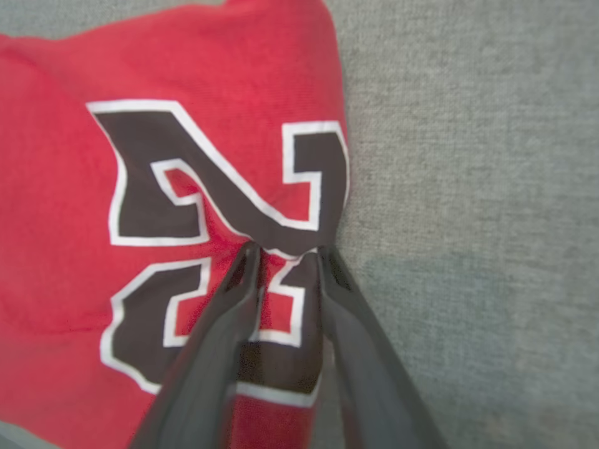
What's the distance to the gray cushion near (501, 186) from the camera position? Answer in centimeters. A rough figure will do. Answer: 8cm
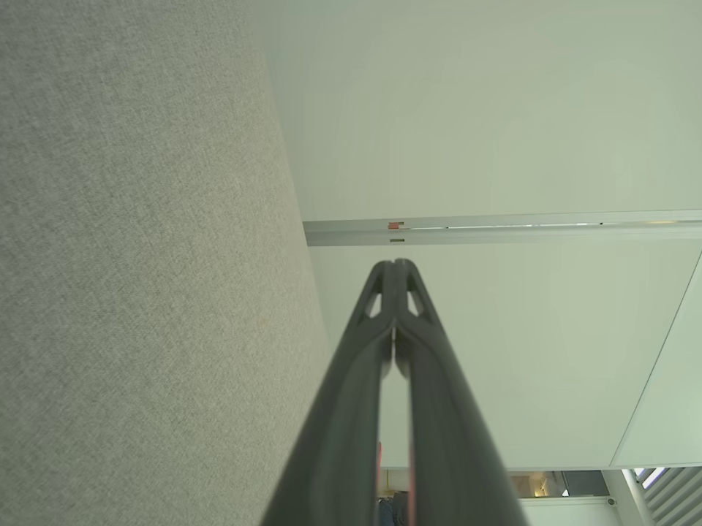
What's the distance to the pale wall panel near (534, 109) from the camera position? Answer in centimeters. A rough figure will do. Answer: 62cm
